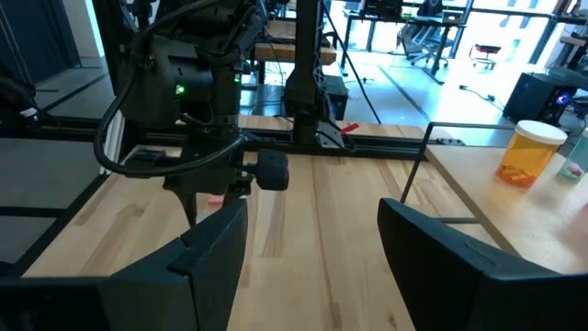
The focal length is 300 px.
How much more forward travel do the fingers need to be level with the white cap near (537, 131)? No need to be exact. -> 207 millimeters
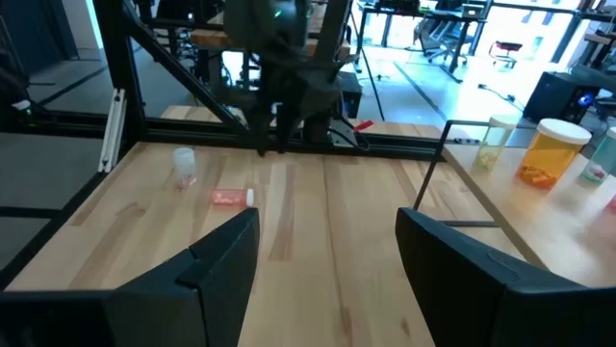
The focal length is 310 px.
How much more forward travel do the fingers need to be level with the pink-orange medicine bottle near (225, 197)? No need to be exact. -> 359 millimeters
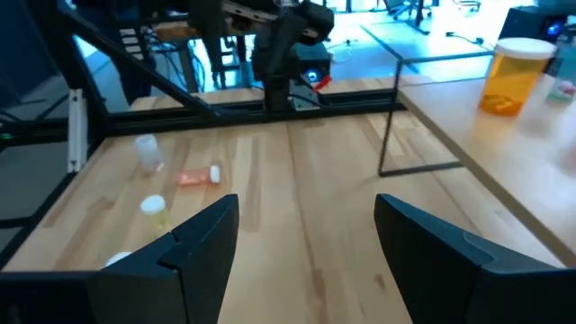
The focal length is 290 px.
How much more forward travel do the fingers need to be level with the small yellow bottle near (153, 206)? No need to be exact. -> 203 millimeters
